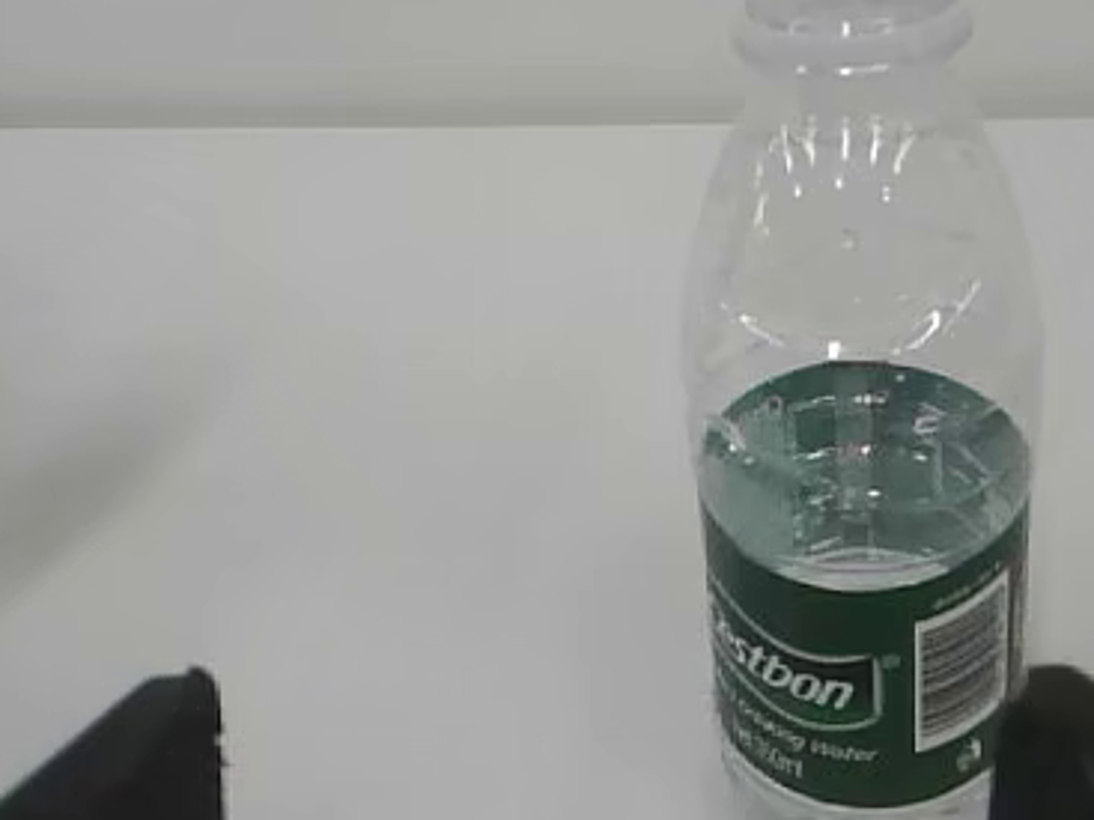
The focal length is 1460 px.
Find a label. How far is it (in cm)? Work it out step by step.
Pixel: (862, 699)
Edge pixels: (713, 658), (1020, 658)
Apparent size = 1020 − 713 = 307 px
Physical size ≈ 5.5 cm
Distance from the camera = focal length × physical size ÷ apparent size = 1460 × 5.5 ÷ 307 = 26.2 cm
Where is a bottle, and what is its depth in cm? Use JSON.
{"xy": [862, 305], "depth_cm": 22.2}
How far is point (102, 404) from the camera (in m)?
0.45
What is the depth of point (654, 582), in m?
0.35
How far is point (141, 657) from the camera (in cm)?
35.4
